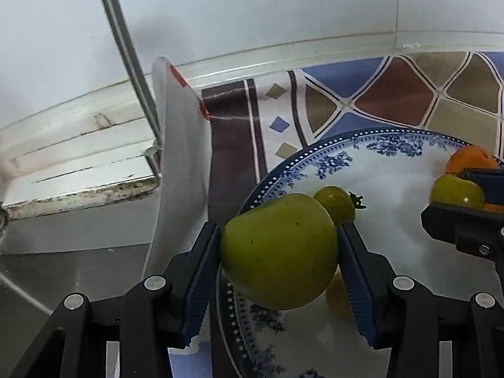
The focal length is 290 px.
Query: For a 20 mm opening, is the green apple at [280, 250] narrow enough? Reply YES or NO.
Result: NO
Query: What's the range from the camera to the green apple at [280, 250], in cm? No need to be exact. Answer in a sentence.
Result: The camera is separated from the green apple at [280, 250] by 10 cm.
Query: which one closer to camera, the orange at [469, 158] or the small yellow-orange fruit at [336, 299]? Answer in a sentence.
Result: In the comparison between the orange at [469, 158] and the small yellow-orange fruit at [336, 299], the closer to the camera is the small yellow-orange fruit.
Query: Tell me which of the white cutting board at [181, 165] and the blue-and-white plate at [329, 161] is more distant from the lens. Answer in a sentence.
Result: Of the white cutting board at [181, 165] and the blue-and-white plate at [329, 161], the one sitting further away is the blue-and-white plate.
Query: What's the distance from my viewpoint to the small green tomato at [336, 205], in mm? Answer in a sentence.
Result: The z-distance from the camera to the small green tomato at [336, 205] is 156 mm.
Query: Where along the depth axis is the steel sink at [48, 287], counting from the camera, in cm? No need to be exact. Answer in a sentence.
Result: The estimated depth of the steel sink at [48, 287] from the camera is 17 cm.
